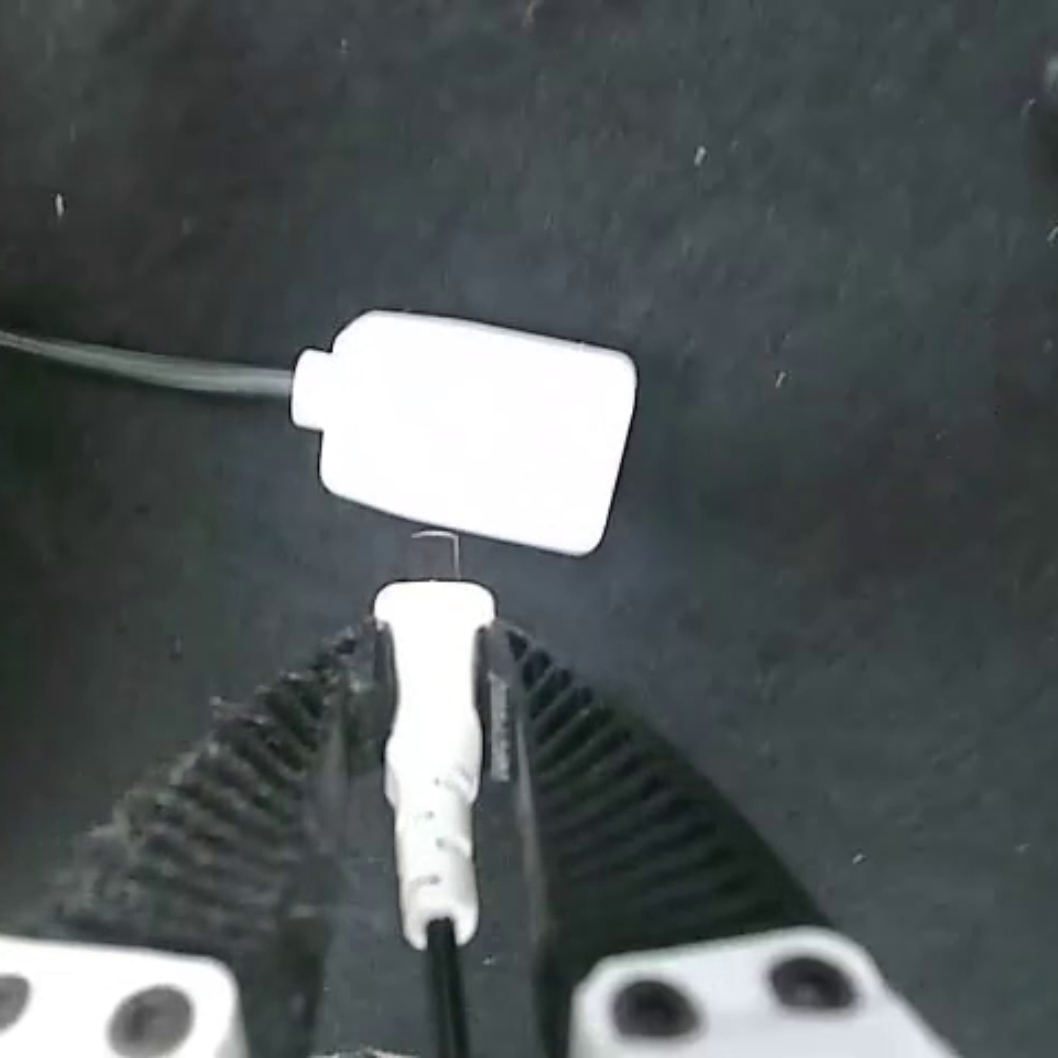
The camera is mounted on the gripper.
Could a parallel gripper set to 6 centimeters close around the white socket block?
yes
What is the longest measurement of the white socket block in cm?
Measured end to end, the white socket block is approximately 5.5 centimeters.
